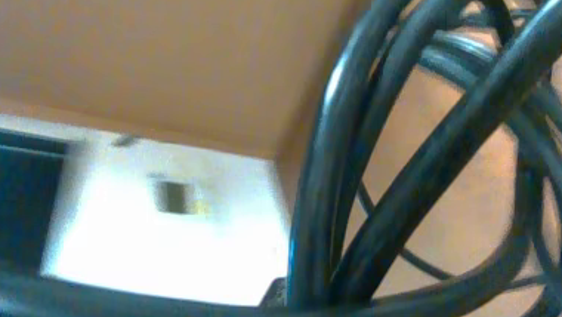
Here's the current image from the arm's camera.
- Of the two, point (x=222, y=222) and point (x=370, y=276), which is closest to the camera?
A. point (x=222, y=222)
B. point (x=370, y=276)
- B. point (x=370, y=276)
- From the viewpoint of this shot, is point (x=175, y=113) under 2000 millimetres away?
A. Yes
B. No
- A. Yes
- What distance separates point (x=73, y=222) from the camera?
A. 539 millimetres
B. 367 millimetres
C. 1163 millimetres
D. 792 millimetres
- D. 792 millimetres
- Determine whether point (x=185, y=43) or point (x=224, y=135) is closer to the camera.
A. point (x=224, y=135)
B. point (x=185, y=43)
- B. point (x=185, y=43)
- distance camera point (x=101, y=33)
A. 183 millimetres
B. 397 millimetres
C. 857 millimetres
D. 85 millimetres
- C. 857 millimetres
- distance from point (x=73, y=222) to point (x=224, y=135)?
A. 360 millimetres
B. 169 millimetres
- A. 360 millimetres
